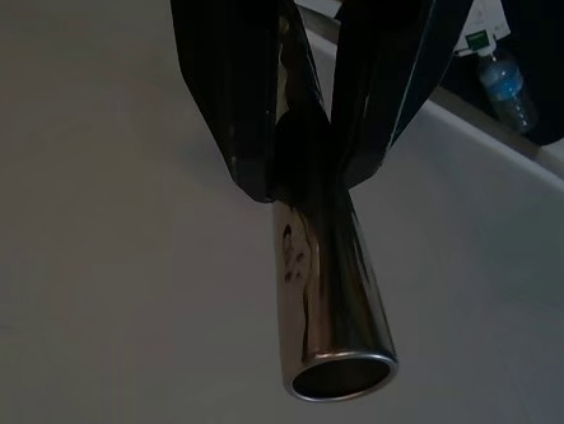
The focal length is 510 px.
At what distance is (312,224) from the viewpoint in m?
0.082

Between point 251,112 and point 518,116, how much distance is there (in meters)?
0.818

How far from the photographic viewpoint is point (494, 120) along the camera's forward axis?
79.0 centimetres

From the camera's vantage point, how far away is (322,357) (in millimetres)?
72

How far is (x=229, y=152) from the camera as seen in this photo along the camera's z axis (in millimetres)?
83

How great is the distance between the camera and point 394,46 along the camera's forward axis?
0.230 feet

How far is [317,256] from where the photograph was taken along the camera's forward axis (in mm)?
80

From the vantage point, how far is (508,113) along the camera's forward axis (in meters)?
0.790

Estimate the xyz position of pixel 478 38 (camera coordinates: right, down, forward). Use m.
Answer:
(0.268, -0.236, 0.721)

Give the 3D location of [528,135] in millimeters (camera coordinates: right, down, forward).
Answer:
(402, -123, 850)

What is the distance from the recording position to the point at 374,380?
78 millimetres

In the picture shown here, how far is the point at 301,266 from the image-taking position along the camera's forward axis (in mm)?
80

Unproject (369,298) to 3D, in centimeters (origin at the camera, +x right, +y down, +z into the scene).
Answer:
(1.4, 1.4, 7.9)

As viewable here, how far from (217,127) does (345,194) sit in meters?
0.025
